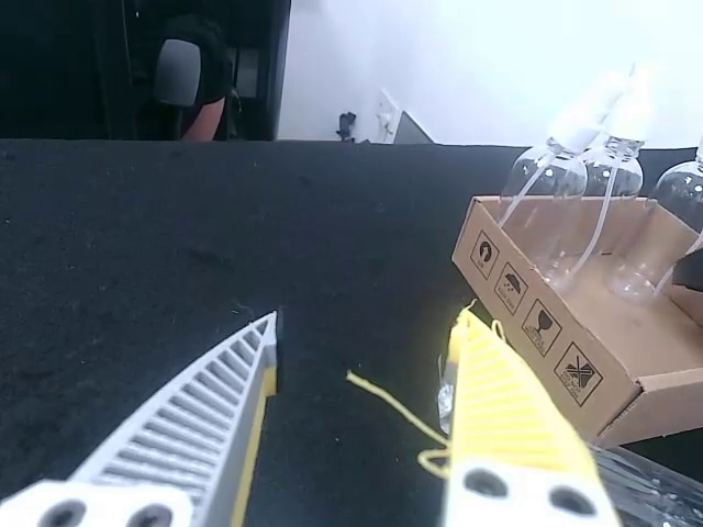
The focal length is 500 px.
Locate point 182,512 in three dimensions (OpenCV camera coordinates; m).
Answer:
(-0.022, 0.037, 0.072)

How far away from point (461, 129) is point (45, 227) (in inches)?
41.15

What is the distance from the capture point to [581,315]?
33.5 centimetres

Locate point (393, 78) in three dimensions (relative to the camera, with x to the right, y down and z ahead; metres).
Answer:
(0.167, -0.519, 1.461)

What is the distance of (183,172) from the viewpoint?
42.2cm

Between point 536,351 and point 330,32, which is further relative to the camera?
point 330,32

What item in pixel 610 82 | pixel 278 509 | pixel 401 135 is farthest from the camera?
pixel 401 135

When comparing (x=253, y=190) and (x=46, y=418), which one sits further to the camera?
(x=253, y=190)

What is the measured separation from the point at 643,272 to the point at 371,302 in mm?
203

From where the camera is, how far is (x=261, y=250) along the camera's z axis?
0.350 metres

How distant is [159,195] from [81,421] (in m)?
0.201

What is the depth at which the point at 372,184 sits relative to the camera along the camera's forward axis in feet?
1.487

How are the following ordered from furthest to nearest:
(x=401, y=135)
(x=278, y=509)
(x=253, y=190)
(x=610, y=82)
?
(x=401, y=135) → (x=253, y=190) → (x=610, y=82) → (x=278, y=509)

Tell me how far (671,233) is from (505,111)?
0.786m

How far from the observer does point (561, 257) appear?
356mm

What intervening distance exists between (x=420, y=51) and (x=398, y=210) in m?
1.046

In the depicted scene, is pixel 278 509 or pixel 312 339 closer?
pixel 278 509

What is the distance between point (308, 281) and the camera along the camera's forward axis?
330 millimetres

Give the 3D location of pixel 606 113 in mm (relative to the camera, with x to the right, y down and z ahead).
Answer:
(146, -77, 271)

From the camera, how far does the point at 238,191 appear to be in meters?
0.410

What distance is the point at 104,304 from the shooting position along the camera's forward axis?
0.288m

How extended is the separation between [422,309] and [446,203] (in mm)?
150

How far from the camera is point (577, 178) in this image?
0.976 feet
